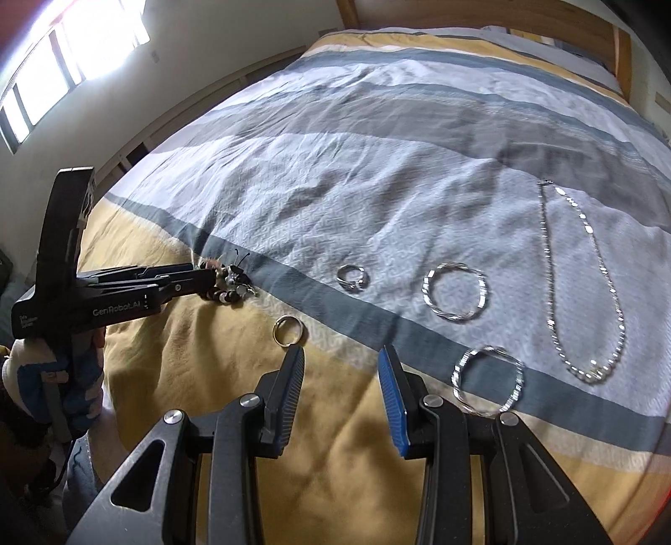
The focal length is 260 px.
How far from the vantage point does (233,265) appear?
19.4 cm

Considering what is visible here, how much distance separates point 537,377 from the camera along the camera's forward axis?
0.338ft

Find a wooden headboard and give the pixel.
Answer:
[621,55]

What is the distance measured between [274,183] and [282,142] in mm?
106

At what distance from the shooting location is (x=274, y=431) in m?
0.07

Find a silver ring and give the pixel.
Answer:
(352,278)

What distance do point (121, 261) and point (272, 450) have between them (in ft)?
1.16

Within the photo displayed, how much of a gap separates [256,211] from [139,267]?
0.12 m

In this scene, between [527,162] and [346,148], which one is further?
[346,148]

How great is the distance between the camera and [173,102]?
0.95m

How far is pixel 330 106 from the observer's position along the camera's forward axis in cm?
34.9

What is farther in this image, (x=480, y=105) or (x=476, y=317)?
(x=480, y=105)

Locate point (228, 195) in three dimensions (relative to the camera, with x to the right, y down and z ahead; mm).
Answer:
(-125, -100, 255)

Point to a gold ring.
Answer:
[288,331]

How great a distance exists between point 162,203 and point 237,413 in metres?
0.37

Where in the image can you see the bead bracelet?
(231, 287)

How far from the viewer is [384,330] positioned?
0.471ft

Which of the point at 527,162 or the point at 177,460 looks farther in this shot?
the point at 527,162

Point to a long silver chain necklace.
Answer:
(587,273)

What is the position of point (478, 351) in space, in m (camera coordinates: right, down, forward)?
(0.074, 0.036, 0.122)

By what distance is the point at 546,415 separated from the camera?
0.297 feet

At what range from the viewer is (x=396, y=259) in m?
0.17
